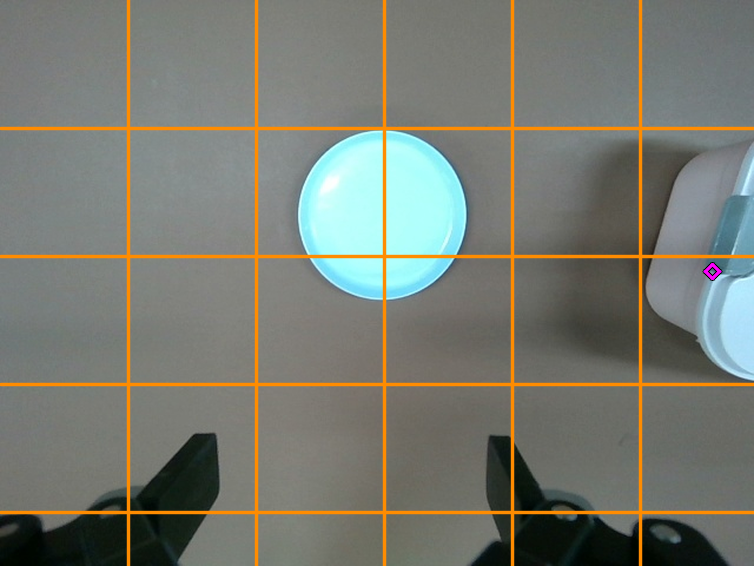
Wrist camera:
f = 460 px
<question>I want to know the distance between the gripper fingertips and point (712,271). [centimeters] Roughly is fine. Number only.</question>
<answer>38</answer>
